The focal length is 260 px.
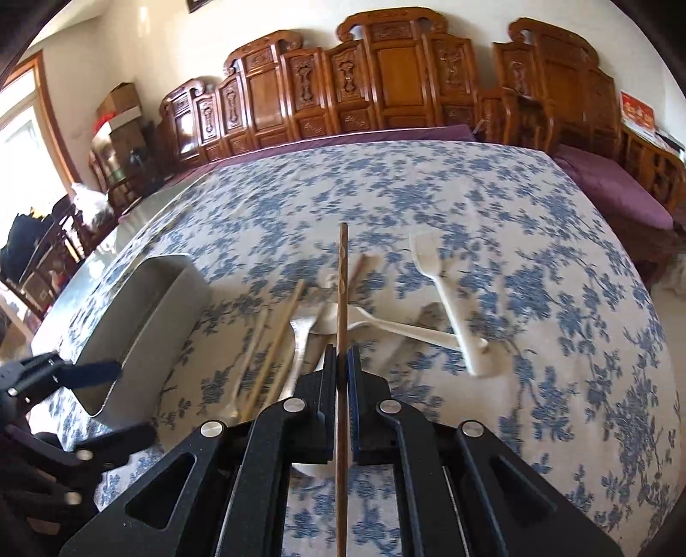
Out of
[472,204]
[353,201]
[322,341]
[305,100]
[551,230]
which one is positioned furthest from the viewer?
[305,100]

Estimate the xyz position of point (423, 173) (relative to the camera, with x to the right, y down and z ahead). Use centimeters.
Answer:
(13.6, -19.2, 39.5)

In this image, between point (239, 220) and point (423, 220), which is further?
point (239, 220)

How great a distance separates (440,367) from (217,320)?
0.220 m

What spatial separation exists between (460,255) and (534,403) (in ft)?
0.532

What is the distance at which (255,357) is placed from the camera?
216 millimetres

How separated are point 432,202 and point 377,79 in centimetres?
102.8

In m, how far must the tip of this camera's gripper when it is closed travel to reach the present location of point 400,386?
0.069

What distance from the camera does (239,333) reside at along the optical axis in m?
0.238

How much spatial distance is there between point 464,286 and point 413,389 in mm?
108

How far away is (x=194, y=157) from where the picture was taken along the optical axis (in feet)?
4.758

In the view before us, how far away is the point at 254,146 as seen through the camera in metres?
1.297

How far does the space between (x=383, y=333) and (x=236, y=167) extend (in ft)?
2.286

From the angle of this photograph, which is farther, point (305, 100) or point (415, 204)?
point (305, 100)

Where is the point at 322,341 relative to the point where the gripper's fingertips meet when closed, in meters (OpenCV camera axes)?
(-0.017, 0.006, 0.082)

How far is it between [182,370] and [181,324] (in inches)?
1.89

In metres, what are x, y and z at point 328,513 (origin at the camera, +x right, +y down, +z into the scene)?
(-0.008, 0.140, 0.120)

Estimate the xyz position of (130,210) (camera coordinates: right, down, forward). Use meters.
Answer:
(-1.347, -0.506, 1.235)

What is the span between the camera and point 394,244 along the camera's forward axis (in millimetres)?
281

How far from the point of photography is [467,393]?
0.158 meters

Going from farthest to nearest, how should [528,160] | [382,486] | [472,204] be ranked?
[528,160] → [472,204] → [382,486]

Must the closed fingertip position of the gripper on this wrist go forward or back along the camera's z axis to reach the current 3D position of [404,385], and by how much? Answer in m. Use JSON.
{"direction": "forward", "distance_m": 0.045}

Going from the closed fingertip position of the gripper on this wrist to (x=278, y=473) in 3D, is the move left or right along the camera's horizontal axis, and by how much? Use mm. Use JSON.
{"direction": "left", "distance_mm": 16}

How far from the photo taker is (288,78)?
1.016 m

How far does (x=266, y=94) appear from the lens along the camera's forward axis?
1095 millimetres

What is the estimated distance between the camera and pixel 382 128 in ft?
3.467

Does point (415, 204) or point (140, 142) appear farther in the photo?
point (140, 142)
